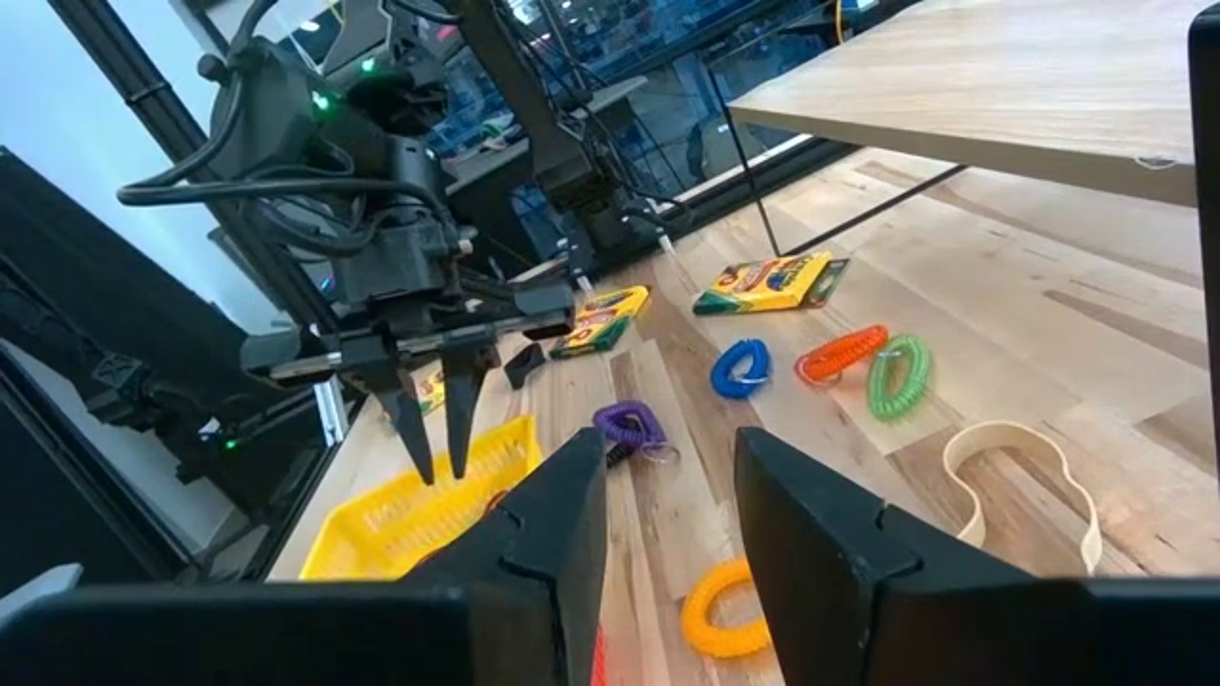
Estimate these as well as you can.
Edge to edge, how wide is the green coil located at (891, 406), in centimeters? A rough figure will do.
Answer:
3 centimeters.
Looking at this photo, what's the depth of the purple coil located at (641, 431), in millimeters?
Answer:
410 millimeters.
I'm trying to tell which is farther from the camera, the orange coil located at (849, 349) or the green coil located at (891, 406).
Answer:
The orange coil.
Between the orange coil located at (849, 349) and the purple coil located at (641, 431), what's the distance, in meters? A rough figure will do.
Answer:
0.14 meters.
